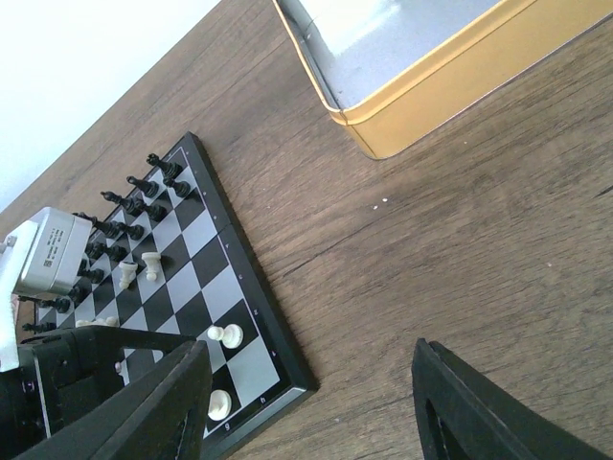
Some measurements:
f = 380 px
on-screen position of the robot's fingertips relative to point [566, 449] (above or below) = above
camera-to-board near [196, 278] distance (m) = 0.298
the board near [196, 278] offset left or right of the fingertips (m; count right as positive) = -0.090
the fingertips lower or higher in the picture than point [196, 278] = lower
